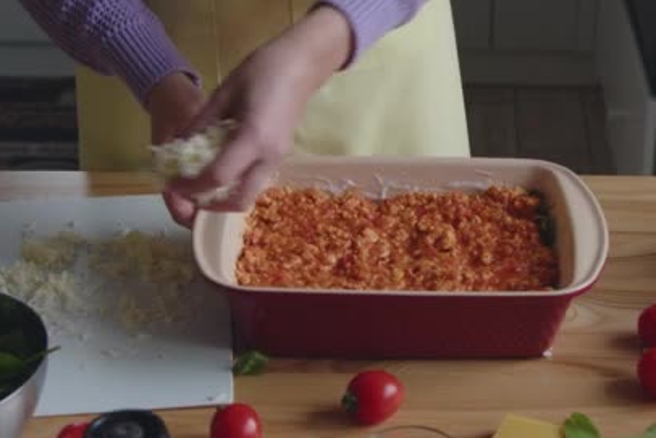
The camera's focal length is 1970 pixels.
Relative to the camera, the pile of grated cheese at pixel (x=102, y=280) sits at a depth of 155 cm.
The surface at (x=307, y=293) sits 142 cm from the camera.
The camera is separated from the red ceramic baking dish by 143 cm.
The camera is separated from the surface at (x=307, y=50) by 144 cm.
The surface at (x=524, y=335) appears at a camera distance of 145 cm.
